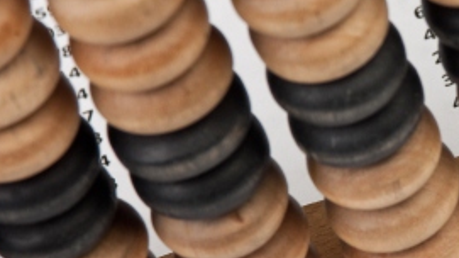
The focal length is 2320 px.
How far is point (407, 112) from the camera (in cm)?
41.8
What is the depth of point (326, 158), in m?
0.417
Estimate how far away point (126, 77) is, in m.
0.386
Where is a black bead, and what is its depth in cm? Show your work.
Position in the image: (187, 141)
Opposite edges: (124, 165), (251, 116)
Apparent size = √((251 − 124)² + (165 − 116)²) = 136 px
True size ≈ 2.4 cm
Distance from the camera = focal length × true size / apparent size = 2320 × 2.4 / 136 = 40.9 cm
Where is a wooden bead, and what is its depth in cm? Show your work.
Position in the image: (149, 51)
Opposite edges: (87, 77), (210, 26)
Apparent size = √((210 − 87)² + (77 − 26)²) = 133 px
True size ≈ 2.2 cm
Distance from the camera = focal length × true size / apparent size = 2320 × 2.2 / 133 = 38.4 cm
